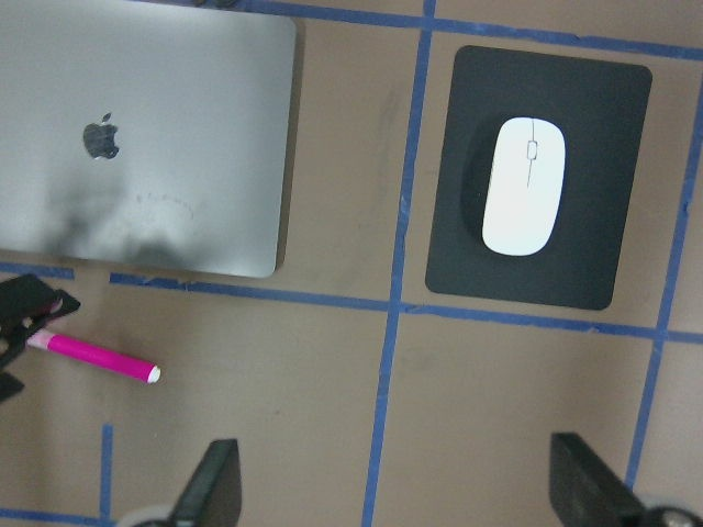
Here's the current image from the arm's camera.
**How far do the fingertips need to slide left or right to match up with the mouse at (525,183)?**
About 12.5 centimetres to the right, I think.

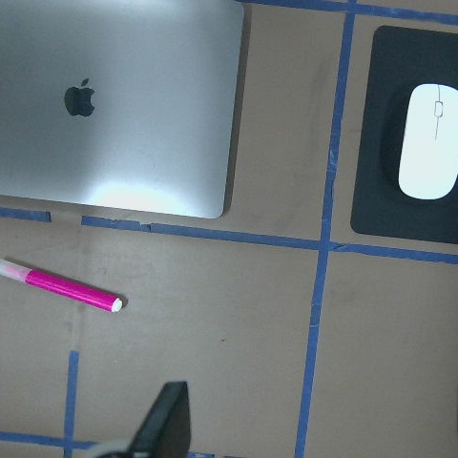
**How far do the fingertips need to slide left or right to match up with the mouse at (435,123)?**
About 12.8 centimetres to the right, I think.

